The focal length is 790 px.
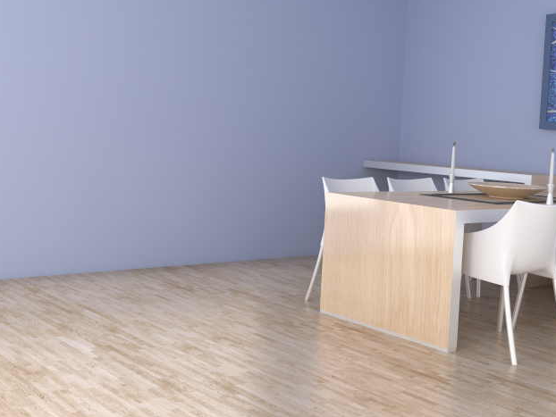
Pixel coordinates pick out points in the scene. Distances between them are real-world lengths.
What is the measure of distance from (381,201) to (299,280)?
1.56 metres

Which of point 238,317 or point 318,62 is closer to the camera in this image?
point 238,317

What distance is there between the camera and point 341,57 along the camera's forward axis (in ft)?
22.6

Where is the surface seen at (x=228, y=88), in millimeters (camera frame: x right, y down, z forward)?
(-388, -940, 6222)

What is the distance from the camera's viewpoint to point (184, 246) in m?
6.15

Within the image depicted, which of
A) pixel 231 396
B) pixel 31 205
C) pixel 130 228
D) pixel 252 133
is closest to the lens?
pixel 231 396

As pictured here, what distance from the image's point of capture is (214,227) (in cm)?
629

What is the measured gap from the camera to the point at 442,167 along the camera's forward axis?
641cm

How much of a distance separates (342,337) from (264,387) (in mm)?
950

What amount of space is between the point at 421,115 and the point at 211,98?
211 cm

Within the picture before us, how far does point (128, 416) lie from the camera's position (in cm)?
298

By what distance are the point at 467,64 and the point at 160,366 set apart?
4.29 meters

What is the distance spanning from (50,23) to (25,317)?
2055 millimetres

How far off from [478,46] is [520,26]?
17.7 inches

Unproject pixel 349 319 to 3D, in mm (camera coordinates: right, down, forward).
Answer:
(408, 632, 4559)

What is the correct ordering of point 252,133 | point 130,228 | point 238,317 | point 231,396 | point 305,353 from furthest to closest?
point 252,133 → point 130,228 → point 238,317 → point 305,353 → point 231,396

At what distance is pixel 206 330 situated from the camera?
4.23 m

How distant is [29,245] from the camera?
5436 millimetres

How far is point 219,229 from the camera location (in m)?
6.32

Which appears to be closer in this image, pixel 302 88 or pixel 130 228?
pixel 130 228

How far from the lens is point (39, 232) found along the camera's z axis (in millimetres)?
5467

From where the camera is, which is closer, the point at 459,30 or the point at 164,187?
the point at 164,187

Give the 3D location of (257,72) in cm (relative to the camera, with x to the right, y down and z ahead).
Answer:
(-16, -110, 637)
